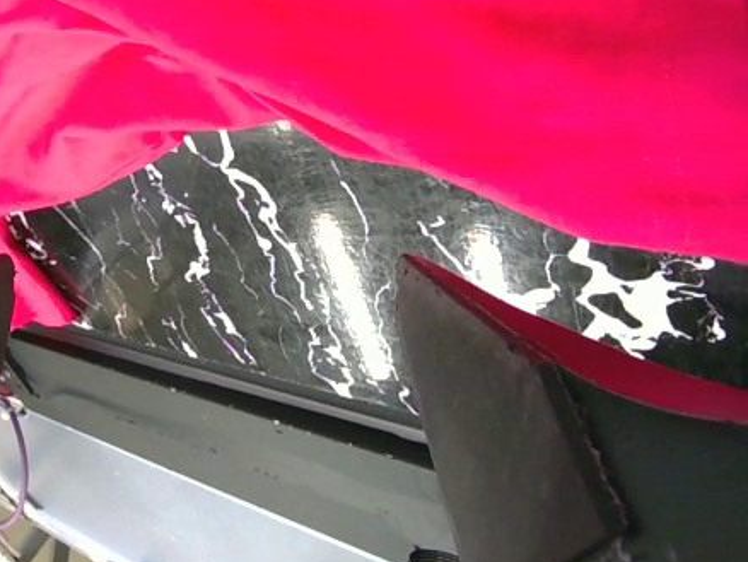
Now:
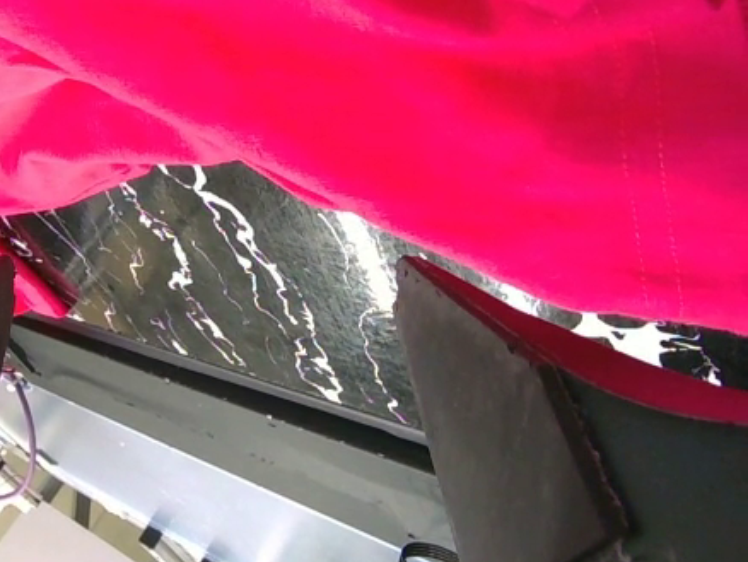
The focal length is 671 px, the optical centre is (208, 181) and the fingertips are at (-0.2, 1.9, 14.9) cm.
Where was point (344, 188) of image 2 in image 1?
[375, 126]
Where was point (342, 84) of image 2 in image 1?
[376, 31]
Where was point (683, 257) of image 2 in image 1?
[688, 176]
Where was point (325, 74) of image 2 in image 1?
[360, 22]
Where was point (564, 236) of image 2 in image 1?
[577, 163]
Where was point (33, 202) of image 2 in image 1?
[57, 193]
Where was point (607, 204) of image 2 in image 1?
[617, 129]
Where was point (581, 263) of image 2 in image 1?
[593, 190]
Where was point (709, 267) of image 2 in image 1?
[712, 185]
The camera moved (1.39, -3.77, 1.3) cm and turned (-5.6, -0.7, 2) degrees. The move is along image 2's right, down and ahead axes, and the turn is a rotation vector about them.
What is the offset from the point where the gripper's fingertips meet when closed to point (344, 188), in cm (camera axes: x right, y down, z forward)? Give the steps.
In image 1: (375, 126)
Lens distortion: small
Without the rotation = (375, 126) rotated by (5.6, 0.7, -2) degrees = (383, 53)
Disparity in y = 53 - 188 = -135 px
Pixels from centre = 53 - 181 = -128 px
Depth = (focal length * move down - pixels from centre * move ahead) / disparity = (671 * (-3.77) - (-128) * 1.3) / (-135) = (-2529.67 - (-166.4)) / (-135) = -2363.27 / (-135) = 17.5 cm
Right of the camera = (x - centre x) * depth / focal length = (344 - 208) * 17.5 / 671 = 3.5 cm
Down from the camera = (y - centre y) * depth / focal length = (188 - 181) * 17.5 / 671 = 0.2 cm
Offset = (right, down, depth) - fingertips = (3.5, 0.2, 17.5) - (-0.2, 1.9, 14.9) = (3.7, -1.7, 2.6) cm
Would closing now pinch that exact spot? no
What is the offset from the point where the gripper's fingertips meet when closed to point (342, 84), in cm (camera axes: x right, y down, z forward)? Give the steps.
In image 1: (376, 31)
Lens distortion: small
Without the rotation = (376, 31) rotated by (5.6, 0.7, -2) degrees = (383, -46)
Disparity in y = -46 - 84 = -130 px
Pixels from centre = -46 - 181 = -227 px
Depth = (focal length * move down - pixels from centre * move ahead) / disparity = (671 * (-3.77) - (-227) * 1.3) / (-130) = (-2529.67 - (-295.1)) / (-130) = -2234.57 / (-130) = 17.2 cm
Right of the camera = (x - centre x) * depth / focal length = (342 - 208) * 17.2 / 671 = 3.4 cm
Down from the camera = (y - centre y) * depth / focal length = (84 - 181) * 17.2 / 671 = -2.5 cm
Offset = (right, down, depth) - fingertips = (3.4, -2.5, 17.2) - (-0.2, 1.9, 14.9) = (3.6, -4.4, 2.3) cm
Would closing now pinch that exact spot? no
